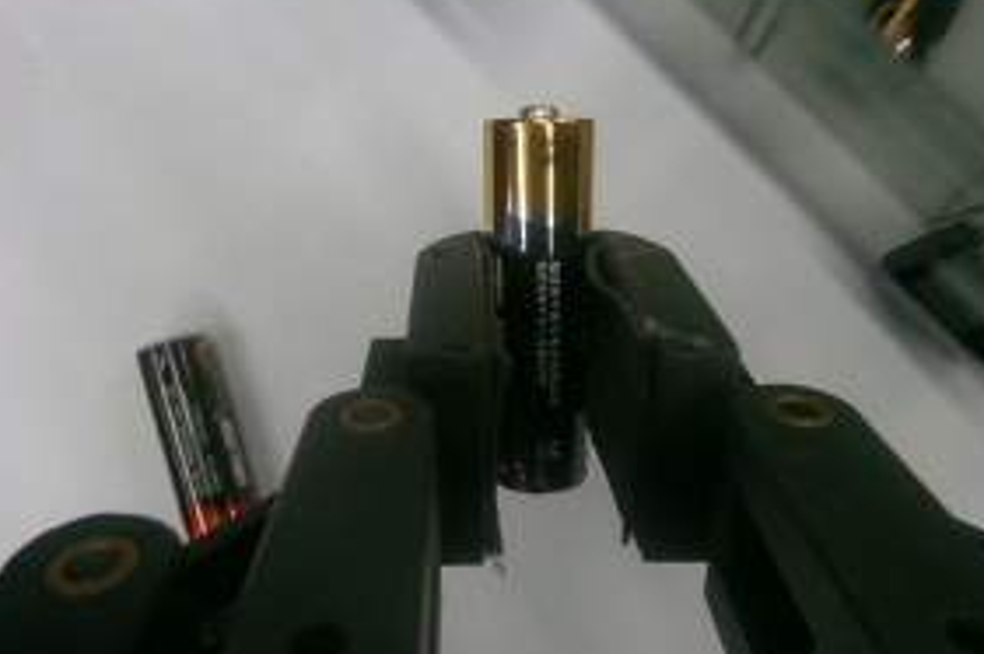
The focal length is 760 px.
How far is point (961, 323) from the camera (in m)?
0.13
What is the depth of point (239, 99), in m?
0.16
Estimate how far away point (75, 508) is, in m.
0.16
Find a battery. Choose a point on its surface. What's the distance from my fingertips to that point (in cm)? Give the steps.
Where the fingertips would meet: pixel (542, 358), depth ≈ 11.2 cm
Battery: pixel (180, 372), depth ≈ 14.8 cm
Forward = object depth - fingertip depth = 14.8 - 11.2 = 3.6 cm
Right of the fingertips ≈ -6.7 cm
Down from the fingertips ≈ 0.5 cm
Total distance = sqrt(forward^2 + right^2 + down^2) = sqrt(3.6^2 + (-6.7)^2 + 0.5^2) = 7.6 cm
